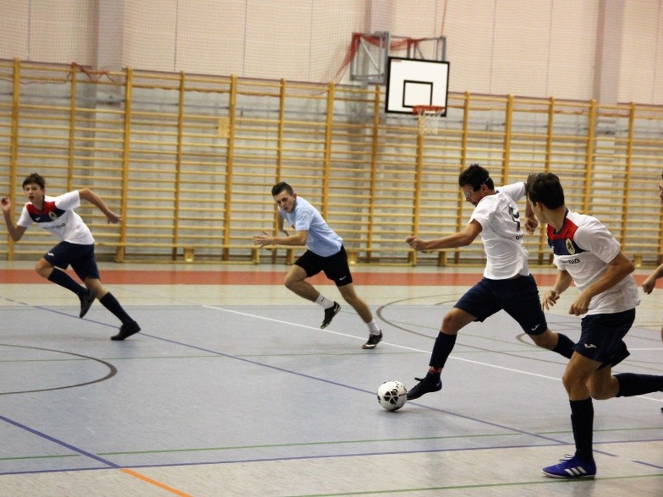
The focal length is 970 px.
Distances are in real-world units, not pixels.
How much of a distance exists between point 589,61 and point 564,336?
1544cm

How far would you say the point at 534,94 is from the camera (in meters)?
20.9

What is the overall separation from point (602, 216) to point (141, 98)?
10623 millimetres

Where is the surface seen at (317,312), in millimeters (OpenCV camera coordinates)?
(-177, 808, 12280)

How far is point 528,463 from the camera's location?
540cm

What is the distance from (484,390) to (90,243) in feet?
14.6

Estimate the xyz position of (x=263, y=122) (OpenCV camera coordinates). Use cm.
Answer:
(-129, -239, 1836)

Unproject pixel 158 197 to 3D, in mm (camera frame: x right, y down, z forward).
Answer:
(-3209, -949, 17965)

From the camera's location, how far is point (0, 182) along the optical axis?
16.4 meters

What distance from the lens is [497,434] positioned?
20.0 ft

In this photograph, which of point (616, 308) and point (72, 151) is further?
point (72, 151)

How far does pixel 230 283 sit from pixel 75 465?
10.2 metres

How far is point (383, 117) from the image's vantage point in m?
19.5

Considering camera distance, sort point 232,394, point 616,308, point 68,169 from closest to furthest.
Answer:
point 616,308 → point 232,394 → point 68,169

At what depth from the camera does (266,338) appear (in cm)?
980

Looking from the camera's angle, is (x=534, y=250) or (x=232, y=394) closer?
(x=232, y=394)

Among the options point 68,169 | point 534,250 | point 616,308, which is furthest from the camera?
point 534,250

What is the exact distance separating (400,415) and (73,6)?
12928 mm

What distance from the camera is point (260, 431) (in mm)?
5906

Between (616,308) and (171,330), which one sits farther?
(171,330)

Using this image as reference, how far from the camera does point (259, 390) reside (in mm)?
7190

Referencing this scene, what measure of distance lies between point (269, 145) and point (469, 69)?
466cm

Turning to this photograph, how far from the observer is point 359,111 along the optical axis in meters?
19.3
